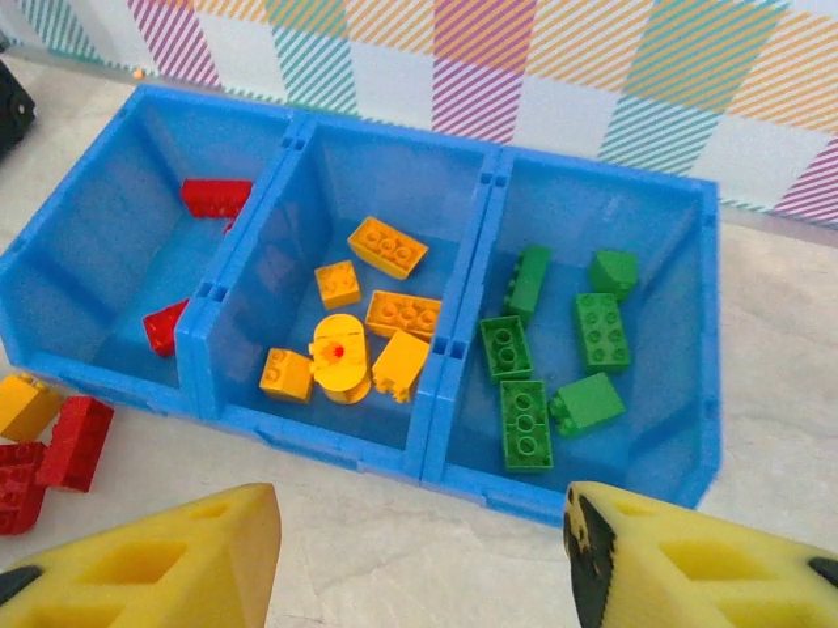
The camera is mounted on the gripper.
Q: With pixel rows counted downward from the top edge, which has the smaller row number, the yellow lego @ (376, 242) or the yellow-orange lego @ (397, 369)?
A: the yellow lego
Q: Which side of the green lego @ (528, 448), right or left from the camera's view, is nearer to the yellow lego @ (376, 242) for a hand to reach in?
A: left
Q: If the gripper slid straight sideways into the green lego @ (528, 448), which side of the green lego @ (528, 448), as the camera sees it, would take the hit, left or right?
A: left
